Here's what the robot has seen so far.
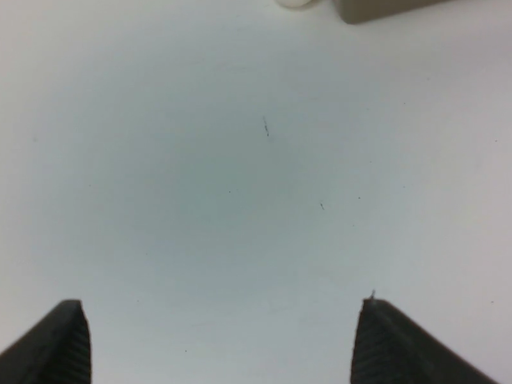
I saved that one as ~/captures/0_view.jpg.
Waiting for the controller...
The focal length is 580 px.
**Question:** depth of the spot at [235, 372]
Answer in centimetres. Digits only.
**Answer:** 32.0

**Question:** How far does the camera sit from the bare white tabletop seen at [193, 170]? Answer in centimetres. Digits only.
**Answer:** 38.3

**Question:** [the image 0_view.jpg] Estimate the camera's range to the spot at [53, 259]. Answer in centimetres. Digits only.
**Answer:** 35.6

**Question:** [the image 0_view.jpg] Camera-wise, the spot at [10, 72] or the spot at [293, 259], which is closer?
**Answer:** spot at [293, 259]

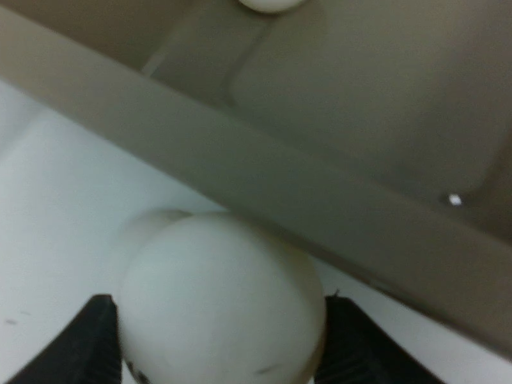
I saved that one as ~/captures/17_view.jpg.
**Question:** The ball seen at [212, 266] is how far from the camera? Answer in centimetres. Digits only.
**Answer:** 9.9

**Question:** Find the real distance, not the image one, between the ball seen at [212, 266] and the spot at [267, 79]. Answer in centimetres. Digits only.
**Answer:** 13.7

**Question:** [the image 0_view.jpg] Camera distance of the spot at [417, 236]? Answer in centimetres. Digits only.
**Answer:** 35.5

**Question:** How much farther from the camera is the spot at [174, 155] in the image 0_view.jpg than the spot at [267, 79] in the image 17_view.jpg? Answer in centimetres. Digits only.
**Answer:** 16.5

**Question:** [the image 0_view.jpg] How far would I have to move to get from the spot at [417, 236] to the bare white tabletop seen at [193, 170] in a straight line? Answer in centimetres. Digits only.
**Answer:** 14.7

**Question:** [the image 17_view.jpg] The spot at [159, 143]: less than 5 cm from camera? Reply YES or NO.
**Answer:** NO

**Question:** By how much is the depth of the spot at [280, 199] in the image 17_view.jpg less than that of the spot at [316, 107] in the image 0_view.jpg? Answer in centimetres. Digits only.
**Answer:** 30.9

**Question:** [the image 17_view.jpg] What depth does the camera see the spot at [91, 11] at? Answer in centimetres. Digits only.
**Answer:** 19.8

